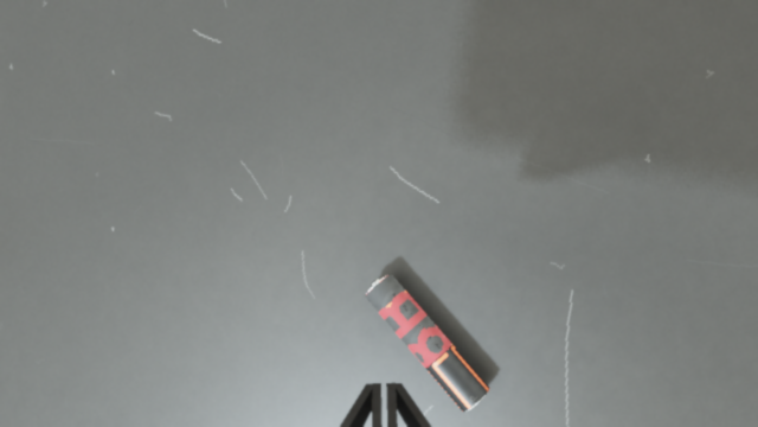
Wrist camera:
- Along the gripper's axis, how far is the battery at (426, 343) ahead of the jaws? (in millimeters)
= 50
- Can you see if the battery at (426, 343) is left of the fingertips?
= no
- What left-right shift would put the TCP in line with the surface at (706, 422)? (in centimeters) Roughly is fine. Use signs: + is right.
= 9
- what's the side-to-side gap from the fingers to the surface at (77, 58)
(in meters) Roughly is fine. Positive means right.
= -0.11
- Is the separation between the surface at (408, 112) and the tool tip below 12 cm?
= yes
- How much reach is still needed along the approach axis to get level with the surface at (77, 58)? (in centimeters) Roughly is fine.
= 13
